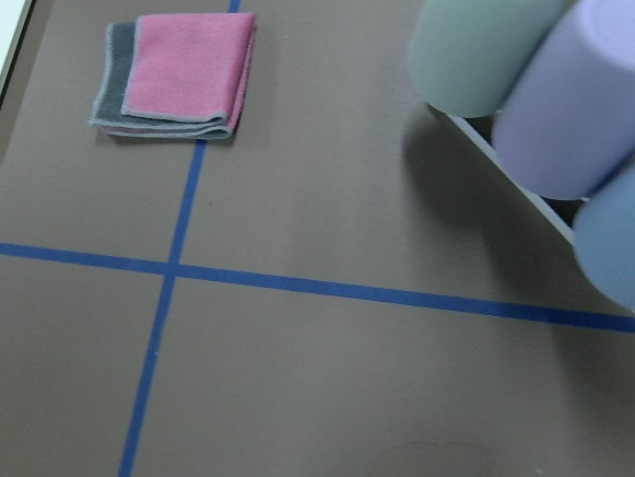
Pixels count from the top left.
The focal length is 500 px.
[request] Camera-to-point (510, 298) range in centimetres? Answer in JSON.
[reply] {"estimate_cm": 34.8}
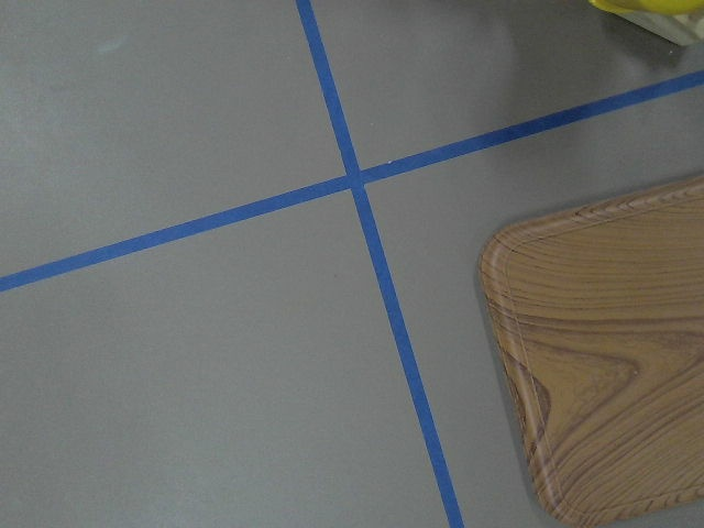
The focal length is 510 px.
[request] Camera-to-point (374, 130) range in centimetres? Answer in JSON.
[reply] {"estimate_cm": 36.3}
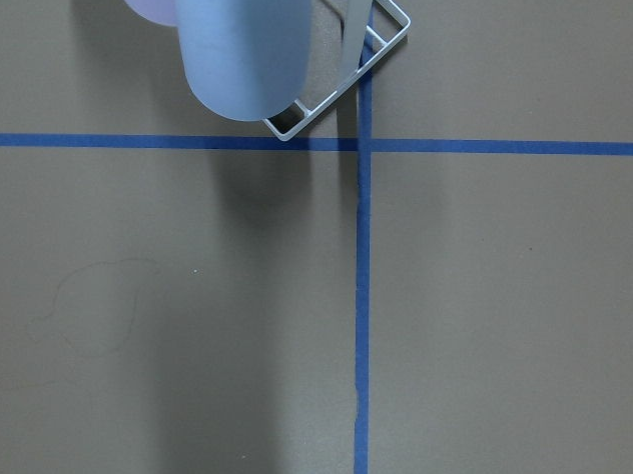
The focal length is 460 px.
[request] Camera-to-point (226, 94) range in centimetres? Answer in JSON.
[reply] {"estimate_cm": 26.0}
